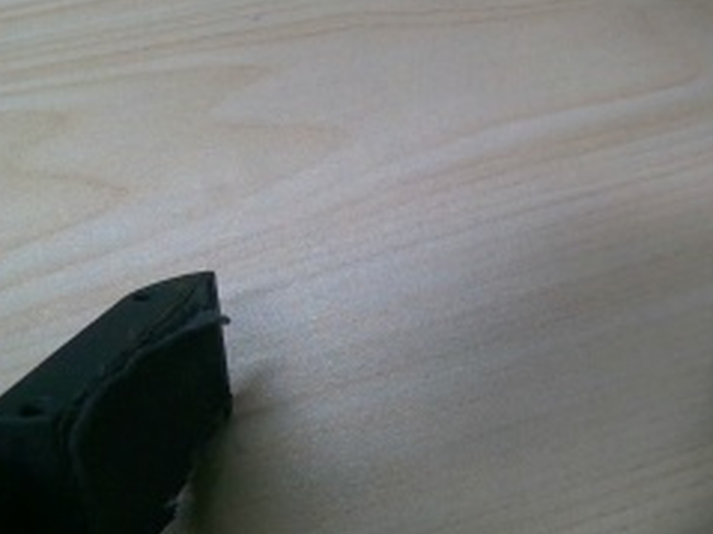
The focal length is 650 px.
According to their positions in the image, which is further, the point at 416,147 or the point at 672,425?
the point at 416,147

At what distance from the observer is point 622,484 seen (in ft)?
0.33

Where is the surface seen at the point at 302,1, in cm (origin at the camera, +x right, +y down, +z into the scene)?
(-1.2, -6.4, 16.1)

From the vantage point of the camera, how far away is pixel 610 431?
0.10 m

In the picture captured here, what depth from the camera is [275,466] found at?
107 millimetres

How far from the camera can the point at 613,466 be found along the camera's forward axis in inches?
3.96

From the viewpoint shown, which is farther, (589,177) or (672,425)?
(589,177)

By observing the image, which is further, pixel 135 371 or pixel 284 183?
pixel 284 183

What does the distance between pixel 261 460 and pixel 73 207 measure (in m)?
0.07

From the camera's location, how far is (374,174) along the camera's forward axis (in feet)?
0.44

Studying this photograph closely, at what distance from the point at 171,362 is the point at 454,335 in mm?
52

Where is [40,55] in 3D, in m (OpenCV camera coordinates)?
(-0.072, -0.049, 0.161)

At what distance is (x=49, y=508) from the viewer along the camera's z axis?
0.06 meters

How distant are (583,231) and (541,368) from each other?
1.19 inches

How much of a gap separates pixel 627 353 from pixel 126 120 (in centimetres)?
11.4

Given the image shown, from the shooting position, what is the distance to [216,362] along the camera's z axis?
93 millimetres

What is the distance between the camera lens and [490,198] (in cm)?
12.9

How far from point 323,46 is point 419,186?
0.05 metres

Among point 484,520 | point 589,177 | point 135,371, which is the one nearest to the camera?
point 135,371

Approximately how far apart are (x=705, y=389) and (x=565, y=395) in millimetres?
25

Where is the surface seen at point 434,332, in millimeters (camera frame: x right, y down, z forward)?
(14, 12, 115)

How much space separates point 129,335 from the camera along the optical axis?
0.08 meters

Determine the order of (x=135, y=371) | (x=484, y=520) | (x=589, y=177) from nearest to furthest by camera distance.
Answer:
(x=135, y=371) → (x=484, y=520) → (x=589, y=177)
